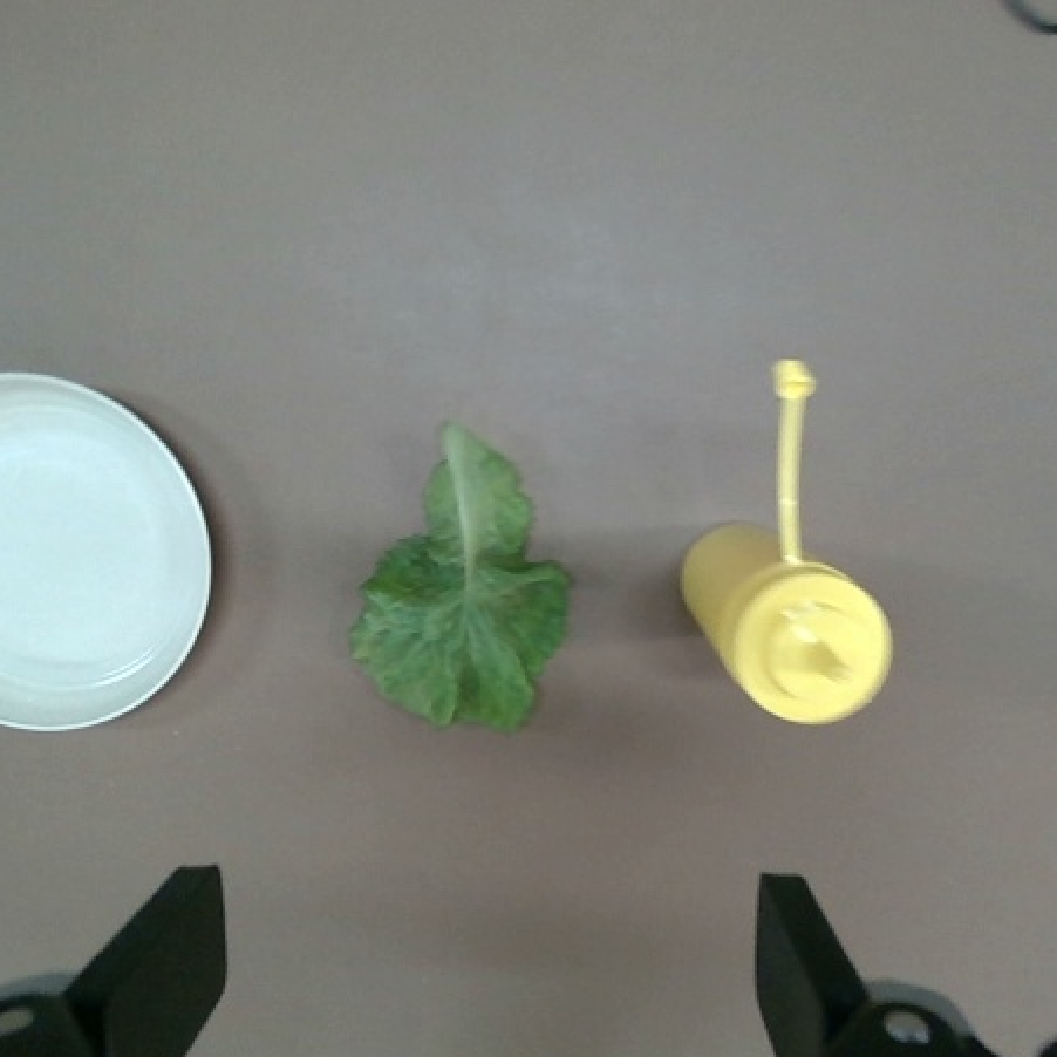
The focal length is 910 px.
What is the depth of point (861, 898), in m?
0.553
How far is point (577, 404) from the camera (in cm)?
50.4
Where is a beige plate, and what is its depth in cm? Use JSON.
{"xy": [29, 551], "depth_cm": 51.2}
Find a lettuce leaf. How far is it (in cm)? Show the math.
Location: (462, 601)
Opposite edges: (414, 711), (526, 494)
Size in pixels = √((526 − 414)² + (711 − 494)²) = 244 px
True size ≈ 14.1 cm
Depth = focal length × true size ÷ size in pixels = 910 × 14.1 ÷ 244 = 52.6 cm
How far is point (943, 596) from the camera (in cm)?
52.1
